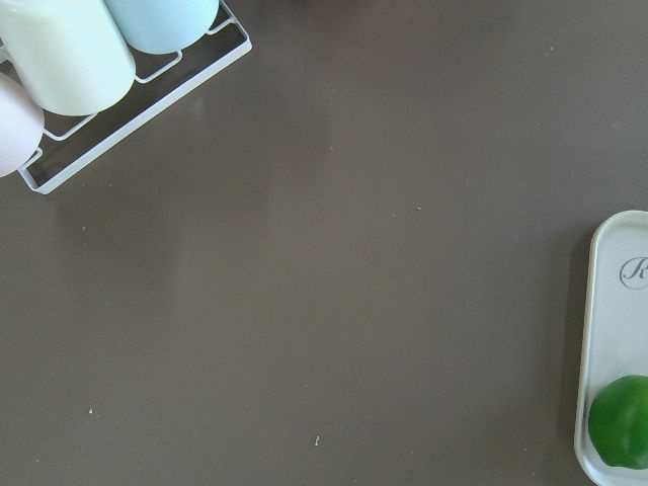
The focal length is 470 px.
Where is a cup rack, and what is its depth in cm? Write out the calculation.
Pixel: (75, 141)
Endpoints: (19, 173), (236, 18)
Size in pixels = sqrt((236 - 19)^2 + (173 - 18)^2) = 267 px
Physical size ≈ 22.9 cm
Depth = focal length * physical size / size in pixels = 470 * 22.9 / 267 = 40.3 cm
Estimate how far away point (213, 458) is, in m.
0.379
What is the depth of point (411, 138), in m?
0.404
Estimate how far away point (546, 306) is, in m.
0.385
